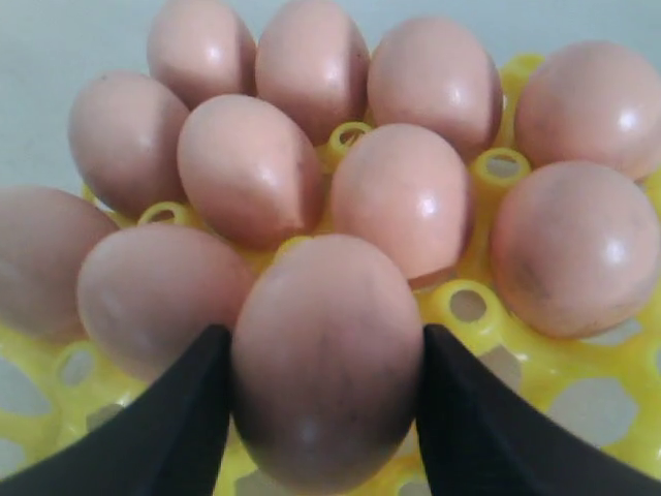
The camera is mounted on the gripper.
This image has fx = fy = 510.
Need depth of the spot at pixel (505, 289) from the camera. Use a full sentence.
From where the picture was taken, the spot at pixel (505, 289) is about 13.8 cm away.

What is the Euclidean distance between the spot at pixel (168, 342) and the spot at pixel (505, 289)? Use a full sentence.
The real-world distance between the spot at pixel (168, 342) and the spot at pixel (505, 289) is approximately 8.9 cm.

How far would I have to move to get from the spot at pixel (610, 58) to the spot at pixel (183, 365) in a straight line? Use a full sentence.
A straight line from the spot at pixel (610, 58) to the spot at pixel (183, 365) would be 14.7 cm long.

what is distance of the spot at pixel (610, 58) to the camera
Use a full sentence.
From where the picture was taken, the spot at pixel (610, 58) is about 15.4 cm away.

